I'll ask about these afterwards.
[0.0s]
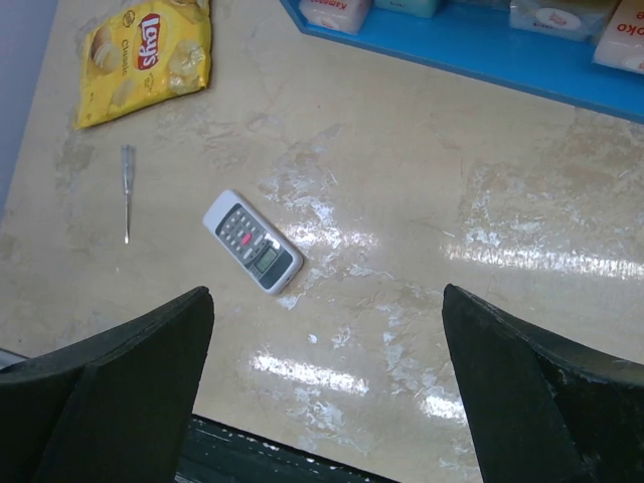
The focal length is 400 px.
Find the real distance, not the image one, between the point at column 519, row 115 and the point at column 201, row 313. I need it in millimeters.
Around 346 millimeters.
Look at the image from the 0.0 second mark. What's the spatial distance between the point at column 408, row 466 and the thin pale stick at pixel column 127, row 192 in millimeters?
~477 millimeters
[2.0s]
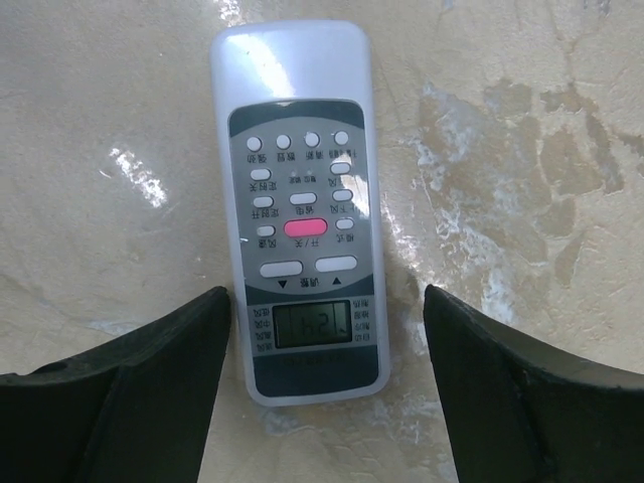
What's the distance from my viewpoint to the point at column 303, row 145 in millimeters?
Somewhere near 131 millimeters.
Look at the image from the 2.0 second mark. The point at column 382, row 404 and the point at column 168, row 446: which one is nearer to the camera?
The point at column 168, row 446.
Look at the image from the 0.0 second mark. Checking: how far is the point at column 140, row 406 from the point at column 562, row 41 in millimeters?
About 418 millimeters, straight-line.
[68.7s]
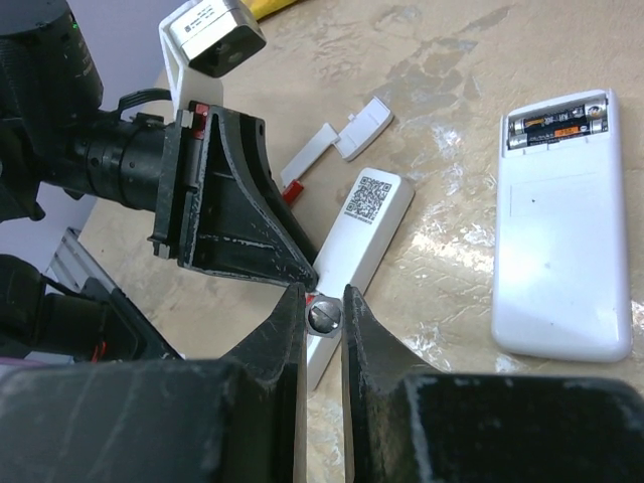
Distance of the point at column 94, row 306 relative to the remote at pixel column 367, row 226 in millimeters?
Straight line: 353 millimeters.
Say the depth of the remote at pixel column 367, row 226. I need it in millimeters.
It's 246 millimeters away.
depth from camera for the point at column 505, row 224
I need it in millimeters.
I'd estimate 197 millimeters.
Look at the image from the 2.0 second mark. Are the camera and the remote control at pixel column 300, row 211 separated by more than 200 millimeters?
no
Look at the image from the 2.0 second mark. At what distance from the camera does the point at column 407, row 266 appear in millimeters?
Looks like 157 millimeters.
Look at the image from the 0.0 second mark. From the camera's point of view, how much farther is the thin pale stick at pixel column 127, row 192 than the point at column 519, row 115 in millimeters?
The thin pale stick at pixel column 127, row 192 sits 175 millimeters further back.
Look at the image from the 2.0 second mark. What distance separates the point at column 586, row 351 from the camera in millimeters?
About 169 millimeters.
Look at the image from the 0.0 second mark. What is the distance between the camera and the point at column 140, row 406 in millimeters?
Approximately 93 millimeters.
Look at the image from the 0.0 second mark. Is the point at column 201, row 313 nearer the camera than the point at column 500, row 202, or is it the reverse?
The closer one is the point at column 201, row 313.
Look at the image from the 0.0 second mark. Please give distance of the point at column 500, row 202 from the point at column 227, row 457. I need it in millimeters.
I get 372 millimeters.
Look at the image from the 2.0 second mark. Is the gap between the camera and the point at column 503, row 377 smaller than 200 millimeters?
yes
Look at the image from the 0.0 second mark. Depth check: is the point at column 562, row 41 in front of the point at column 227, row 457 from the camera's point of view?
yes
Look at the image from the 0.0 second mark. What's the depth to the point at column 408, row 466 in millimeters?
Maybe 348 millimeters.
